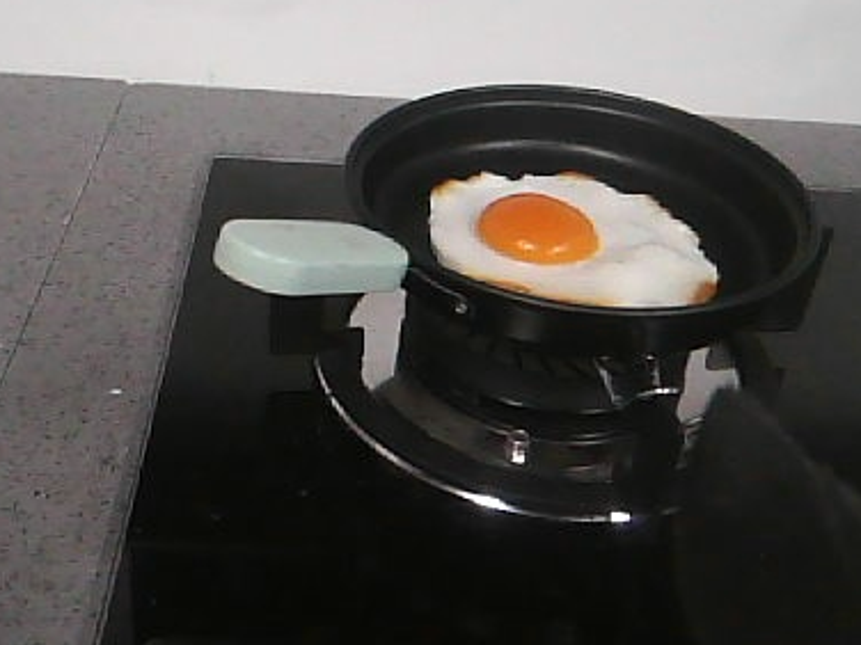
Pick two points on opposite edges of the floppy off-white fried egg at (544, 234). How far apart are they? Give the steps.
Actual size ≈ 9.6 cm
Edge pixels: (428, 226), (700, 247)
Size in the image = √((700 - 428)² + (247 - 226)²) = 273 px
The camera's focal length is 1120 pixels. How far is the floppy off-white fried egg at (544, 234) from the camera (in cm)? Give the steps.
Distance from the camera = focal length · actual size / size in the image = 1120 · 9.6 / 273 = 39.4 cm
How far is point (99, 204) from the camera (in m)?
0.550
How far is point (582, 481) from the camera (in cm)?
38.0
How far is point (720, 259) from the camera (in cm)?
41.5
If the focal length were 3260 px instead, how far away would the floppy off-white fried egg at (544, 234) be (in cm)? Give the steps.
Distance from the camera = focal length · actual size / size in the image = 3260 · 9.6 / 273 = 114.6 cm
